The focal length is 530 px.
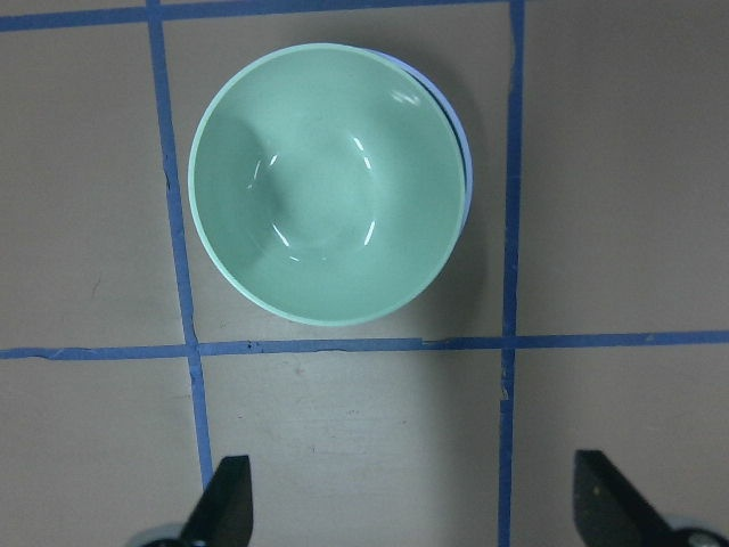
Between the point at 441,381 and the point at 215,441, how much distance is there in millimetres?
187

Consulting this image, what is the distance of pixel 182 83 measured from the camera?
366 millimetres

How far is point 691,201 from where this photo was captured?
1.199 ft

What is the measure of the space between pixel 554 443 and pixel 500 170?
0.215 metres

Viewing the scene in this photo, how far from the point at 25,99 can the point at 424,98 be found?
287 millimetres

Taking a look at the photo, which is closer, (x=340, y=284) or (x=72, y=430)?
(x=340, y=284)

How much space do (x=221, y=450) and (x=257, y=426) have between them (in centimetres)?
3.8

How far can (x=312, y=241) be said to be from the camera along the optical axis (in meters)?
0.370

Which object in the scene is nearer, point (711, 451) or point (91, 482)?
point (711, 451)

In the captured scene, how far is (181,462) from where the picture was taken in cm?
43.0

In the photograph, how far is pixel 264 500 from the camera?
435 mm

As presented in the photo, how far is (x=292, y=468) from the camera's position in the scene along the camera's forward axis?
42.7 cm

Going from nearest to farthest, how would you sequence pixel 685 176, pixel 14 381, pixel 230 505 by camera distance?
pixel 230 505 < pixel 685 176 < pixel 14 381

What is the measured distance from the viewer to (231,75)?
364mm

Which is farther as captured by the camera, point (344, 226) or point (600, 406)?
point (600, 406)

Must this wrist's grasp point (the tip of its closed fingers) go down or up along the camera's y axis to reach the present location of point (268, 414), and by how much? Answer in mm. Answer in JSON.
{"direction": "down", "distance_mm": 52}

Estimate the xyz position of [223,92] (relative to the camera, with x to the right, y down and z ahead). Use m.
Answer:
(-0.076, -0.096, 0.278)

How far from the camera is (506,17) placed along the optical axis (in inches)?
13.63

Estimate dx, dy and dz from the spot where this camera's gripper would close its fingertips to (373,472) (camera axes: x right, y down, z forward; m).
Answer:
(-0.008, 0.100, 0.264)

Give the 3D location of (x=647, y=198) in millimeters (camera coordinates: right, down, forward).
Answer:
(194, -53, 367)

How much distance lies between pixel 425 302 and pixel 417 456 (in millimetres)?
126

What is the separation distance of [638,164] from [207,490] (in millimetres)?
349

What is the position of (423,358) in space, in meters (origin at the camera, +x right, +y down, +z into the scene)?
(0.042, 0.063, 0.401)

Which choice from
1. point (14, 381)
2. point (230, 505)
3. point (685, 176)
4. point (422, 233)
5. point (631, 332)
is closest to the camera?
point (230, 505)

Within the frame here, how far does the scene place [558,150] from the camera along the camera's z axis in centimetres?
36.3

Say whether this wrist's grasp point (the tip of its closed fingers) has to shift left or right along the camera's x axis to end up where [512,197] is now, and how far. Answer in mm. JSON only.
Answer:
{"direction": "right", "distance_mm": 89}

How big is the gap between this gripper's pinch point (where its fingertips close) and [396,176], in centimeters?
22.6
